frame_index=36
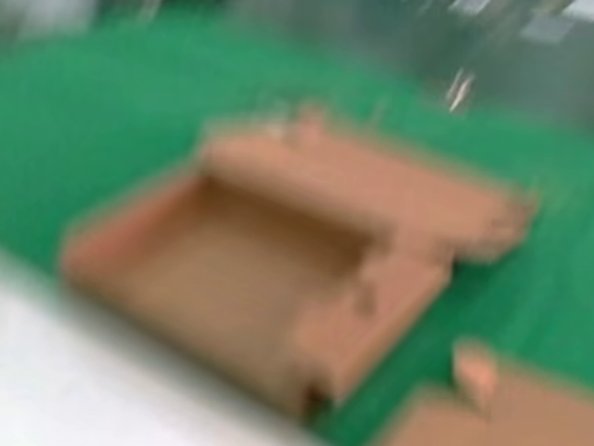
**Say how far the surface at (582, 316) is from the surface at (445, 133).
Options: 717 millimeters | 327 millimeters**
327 millimeters

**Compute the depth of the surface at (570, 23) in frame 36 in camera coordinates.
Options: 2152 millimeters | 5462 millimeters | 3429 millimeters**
3429 millimeters

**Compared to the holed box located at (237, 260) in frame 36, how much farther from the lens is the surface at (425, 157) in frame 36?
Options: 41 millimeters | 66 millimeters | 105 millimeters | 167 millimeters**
167 millimeters

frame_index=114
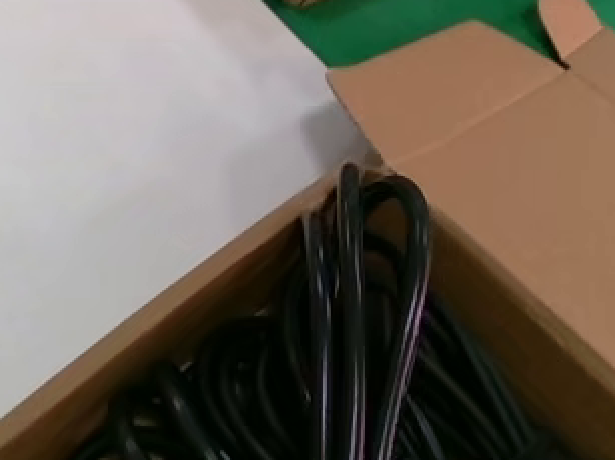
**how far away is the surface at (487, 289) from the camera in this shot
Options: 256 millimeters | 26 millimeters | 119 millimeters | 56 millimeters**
256 millimeters

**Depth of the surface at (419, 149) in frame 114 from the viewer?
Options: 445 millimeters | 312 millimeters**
312 millimeters

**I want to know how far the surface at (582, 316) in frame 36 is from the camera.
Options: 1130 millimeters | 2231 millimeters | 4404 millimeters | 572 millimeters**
572 millimeters

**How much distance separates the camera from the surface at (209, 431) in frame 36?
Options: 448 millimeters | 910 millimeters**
448 millimeters

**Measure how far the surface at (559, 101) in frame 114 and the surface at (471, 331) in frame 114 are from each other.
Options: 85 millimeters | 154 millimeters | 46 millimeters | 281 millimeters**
154 millimeters

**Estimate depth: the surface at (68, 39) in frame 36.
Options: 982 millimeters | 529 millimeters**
982 millimeters

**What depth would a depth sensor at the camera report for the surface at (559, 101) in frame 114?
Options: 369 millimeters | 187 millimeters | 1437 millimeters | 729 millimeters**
369 millimeters

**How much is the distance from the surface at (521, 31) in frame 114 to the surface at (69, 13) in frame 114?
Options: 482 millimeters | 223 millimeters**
223 millimeters

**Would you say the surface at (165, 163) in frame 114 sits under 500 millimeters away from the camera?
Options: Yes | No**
Yes

